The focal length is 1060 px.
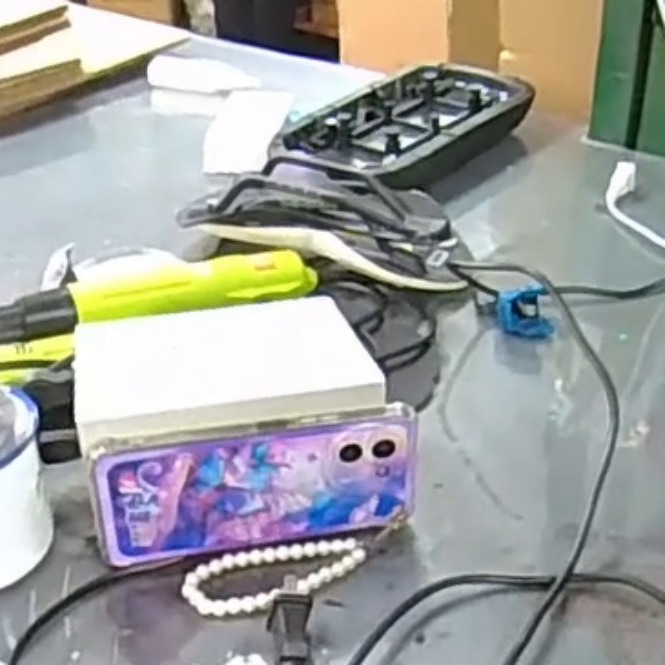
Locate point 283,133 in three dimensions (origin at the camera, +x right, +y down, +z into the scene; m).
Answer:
(-0.046, -0.184, 0.987)

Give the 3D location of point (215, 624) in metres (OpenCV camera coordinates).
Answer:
(-0.059, 0.147, 0.533)

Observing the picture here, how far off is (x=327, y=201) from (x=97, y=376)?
0.30 meters

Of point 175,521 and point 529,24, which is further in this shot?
point 529,24

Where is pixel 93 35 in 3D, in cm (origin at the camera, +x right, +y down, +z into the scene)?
(-26.8, -33.4, 120.3)

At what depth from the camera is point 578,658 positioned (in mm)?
509

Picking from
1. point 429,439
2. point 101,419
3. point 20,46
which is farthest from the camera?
point 20,46

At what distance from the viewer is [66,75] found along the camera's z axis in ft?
3.74

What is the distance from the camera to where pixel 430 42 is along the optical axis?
2.10 meters

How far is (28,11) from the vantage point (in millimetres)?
1215

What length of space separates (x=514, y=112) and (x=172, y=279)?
45.6 centimetres

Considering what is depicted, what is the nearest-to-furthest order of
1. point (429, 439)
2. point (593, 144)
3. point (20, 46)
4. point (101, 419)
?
point (101, 419) → point (429, 439) → point (593, 144) → point (20, 46)

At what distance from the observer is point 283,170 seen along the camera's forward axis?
0.85 m

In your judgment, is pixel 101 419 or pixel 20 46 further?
pixel 20 46

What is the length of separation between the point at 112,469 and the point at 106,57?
0.75m

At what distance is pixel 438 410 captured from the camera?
77.6 cm

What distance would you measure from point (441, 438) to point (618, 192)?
0.31 metres

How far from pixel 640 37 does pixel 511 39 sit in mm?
180

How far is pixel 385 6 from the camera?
2.16 m

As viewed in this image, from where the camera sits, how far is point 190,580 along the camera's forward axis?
55.3cm

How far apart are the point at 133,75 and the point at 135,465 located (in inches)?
30.18

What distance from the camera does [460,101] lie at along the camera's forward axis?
1057 mm

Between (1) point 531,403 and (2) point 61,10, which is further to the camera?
(2) point 61,10
